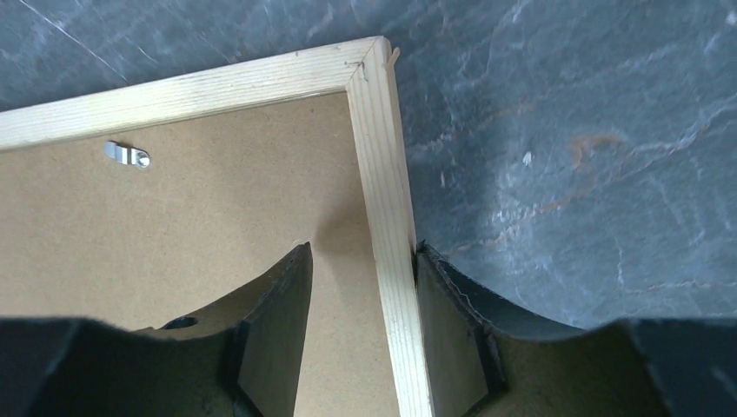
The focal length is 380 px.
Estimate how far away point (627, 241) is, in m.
0.144
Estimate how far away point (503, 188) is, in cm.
14.8
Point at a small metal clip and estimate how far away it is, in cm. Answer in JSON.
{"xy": [126, 155], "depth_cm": 16.7}
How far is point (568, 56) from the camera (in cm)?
13.0
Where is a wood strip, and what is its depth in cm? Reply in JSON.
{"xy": [372, 95], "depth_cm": 14.0}
